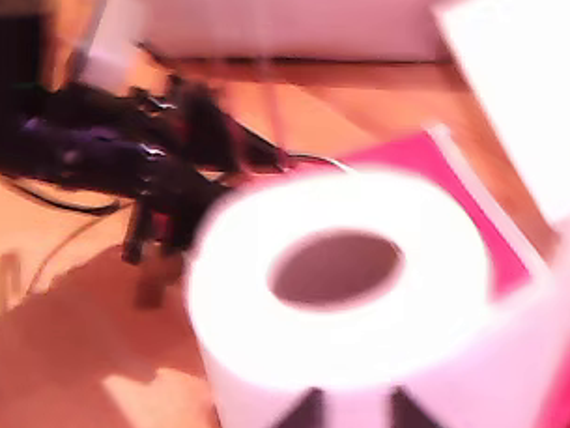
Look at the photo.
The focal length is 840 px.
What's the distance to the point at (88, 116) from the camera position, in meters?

Approx. 0.469 meters

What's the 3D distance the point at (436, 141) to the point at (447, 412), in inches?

Approx. 14.7 inches

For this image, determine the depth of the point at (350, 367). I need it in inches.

Approx. 9.5 inches

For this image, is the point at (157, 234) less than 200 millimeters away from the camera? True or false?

False

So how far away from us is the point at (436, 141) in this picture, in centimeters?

Approx. 60.7 centimeters

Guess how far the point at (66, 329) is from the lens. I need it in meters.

Approx. 0.539 meters

